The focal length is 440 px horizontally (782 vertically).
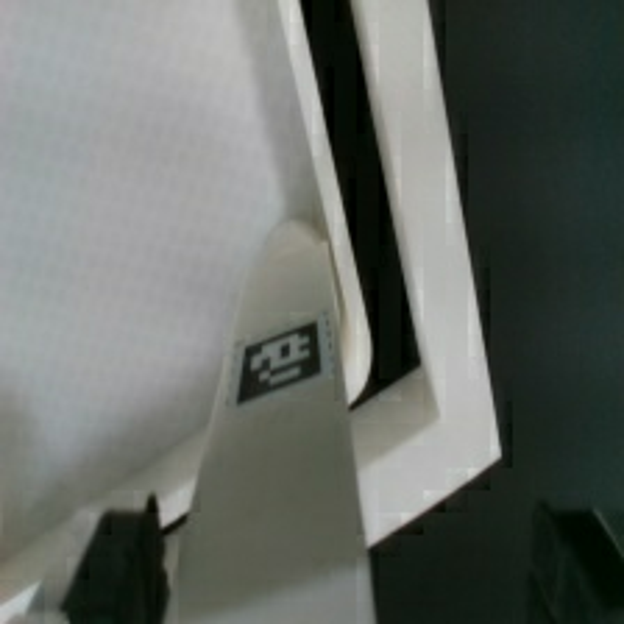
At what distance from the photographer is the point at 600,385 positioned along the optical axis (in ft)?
0.675

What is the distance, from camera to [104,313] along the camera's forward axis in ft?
0.617

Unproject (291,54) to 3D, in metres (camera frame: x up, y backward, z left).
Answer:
(0.053, -0.163, 0.009)

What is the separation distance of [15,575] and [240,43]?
16.8 centimetres

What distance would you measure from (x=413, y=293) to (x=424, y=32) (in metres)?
0.052

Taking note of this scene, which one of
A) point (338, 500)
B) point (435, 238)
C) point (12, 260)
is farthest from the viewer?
point (12, 260)

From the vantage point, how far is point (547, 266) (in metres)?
0.194

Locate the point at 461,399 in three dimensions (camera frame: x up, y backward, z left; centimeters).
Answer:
(-2.0, -17.3, -5.7)

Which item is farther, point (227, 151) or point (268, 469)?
point (227, 151)

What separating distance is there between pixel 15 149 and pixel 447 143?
16.6 centimetres

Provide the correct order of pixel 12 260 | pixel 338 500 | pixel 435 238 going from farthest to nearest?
pixel 12 260
pixel 435 238
pixel 338 500

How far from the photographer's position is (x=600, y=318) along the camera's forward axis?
199 mm

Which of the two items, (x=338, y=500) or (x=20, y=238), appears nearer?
(x=338, y=500)

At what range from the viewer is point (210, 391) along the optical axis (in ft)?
0.645

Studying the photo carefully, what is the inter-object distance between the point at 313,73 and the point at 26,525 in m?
0.175

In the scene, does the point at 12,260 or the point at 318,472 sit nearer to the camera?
the point at 318,472

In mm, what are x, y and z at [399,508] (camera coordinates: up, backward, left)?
(-46, -180, -34)

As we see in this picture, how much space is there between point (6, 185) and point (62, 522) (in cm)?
8.9

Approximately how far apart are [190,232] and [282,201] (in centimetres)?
3.9

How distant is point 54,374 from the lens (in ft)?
0.630

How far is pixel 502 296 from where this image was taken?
196 mm

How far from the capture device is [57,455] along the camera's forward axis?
0.653ft

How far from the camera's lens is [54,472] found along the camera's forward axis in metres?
0.200
